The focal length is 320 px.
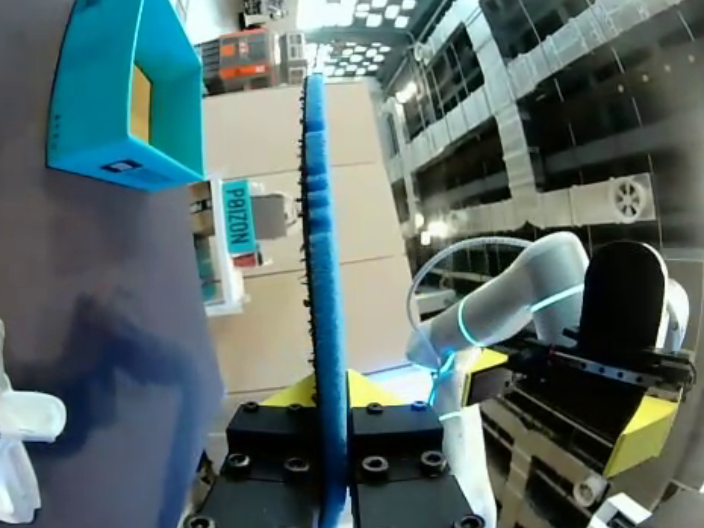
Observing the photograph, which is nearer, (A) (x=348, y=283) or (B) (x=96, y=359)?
(B) (x=96, y=359)

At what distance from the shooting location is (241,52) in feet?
10.989

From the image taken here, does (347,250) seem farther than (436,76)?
No

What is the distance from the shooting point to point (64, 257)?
296 millimetres

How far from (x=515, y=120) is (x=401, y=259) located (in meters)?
3.536

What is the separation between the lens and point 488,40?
4035mm

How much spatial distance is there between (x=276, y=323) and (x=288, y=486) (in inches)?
86.87

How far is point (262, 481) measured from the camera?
63 millimetres

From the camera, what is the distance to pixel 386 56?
21.530ft

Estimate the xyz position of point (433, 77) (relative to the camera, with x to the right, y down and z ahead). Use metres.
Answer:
(1.821, -4.007, 5.943)

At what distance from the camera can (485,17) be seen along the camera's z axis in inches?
152.32

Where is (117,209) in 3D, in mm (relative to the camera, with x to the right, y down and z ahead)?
(-421, -94, 457)

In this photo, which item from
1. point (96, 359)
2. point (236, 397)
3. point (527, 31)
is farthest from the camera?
point (527, 31)

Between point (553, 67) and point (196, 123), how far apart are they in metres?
4.561

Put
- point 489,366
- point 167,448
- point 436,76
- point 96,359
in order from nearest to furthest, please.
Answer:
point 489,366 → point 96,359 → point 167,448 → point 436,76

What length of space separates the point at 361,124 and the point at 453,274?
479.9 centimetres

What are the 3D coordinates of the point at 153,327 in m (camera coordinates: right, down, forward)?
(-0.404, 0.135, 0.557)

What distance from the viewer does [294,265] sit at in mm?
2265

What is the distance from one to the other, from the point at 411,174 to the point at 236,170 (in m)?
5.779

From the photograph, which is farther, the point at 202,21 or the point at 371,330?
the point at 202,21

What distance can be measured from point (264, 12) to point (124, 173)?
699.3 cm

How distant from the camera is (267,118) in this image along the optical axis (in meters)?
2.378

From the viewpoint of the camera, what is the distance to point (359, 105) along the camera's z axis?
2.529 meters
